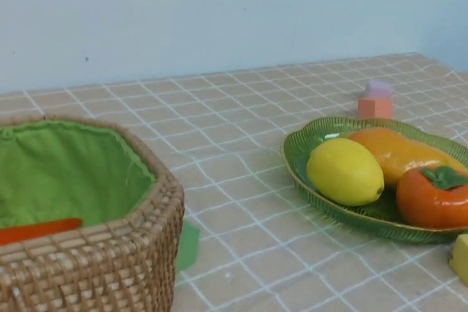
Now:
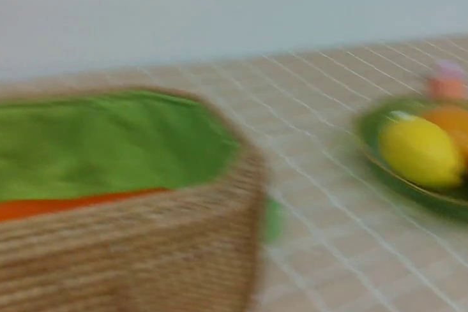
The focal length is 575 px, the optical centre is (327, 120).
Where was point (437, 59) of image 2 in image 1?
[370, 77]
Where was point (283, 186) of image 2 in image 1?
[207, 211]
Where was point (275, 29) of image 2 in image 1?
[207, 48]
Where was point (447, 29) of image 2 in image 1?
[380, 48]
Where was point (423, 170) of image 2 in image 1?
[348, 190]
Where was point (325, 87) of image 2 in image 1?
[257, 107]
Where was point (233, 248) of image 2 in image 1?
[141, 283]
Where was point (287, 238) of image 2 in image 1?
[209, 265]
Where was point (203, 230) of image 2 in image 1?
[108, 267]
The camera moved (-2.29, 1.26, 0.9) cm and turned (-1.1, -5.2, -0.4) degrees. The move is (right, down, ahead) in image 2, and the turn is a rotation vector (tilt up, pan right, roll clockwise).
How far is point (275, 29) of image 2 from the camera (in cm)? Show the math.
Match in image 1: (207, 48)
Lens distortion: small
Without the rotation = (207, 48) rotated by (1.1, 5.2, 0.4) degrees = (261, 37)
Disparity in x = 261 - 275 = -14 px
Pixels from centre = 261 - 327 = -66 px
Depth = (focal length * move right - pixels from centre * move ahead) / disparity = (575 * (-2.29) - (-66) * 0.9) / (-14) = (-1316.75 - (-59.4)) / (-14) = -1257.35 / (-14) = 89.8 cm
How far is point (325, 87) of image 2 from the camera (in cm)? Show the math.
Match in image 1: (257, 107)
Lens distortion: small
Without the rotation = (257, 107) rotated by (1.1, 5.2, 0.4) degrees = (310, 96)
Disparity in x = 310 - 325 = -15 px
Pixels from centre = 310 - 327 = -17 px
Depth = (focal length * move right - pixels from centre * move ahead) / disparity = (575 * (-2.29) - (-17) * 0.9) / (-15) = (-1316.75 - (-15.3)) / (-15) = -1301.45 / (-15) = 86.8 cm
